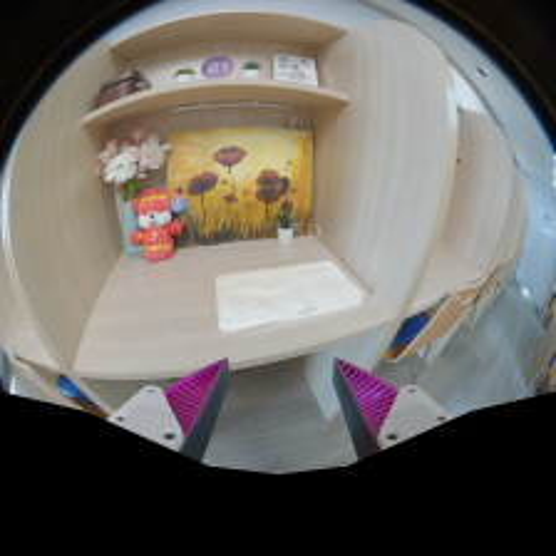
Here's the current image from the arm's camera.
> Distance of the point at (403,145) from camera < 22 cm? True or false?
False
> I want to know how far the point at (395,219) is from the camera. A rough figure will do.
That's 41 cm.
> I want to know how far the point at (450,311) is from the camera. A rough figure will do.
About 54 cm from the camera.
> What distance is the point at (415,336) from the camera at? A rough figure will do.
The camera is 84 cm from the point at (415,336).
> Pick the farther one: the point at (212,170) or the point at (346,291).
The point at (212,170), it's more distant.
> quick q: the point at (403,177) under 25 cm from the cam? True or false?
False
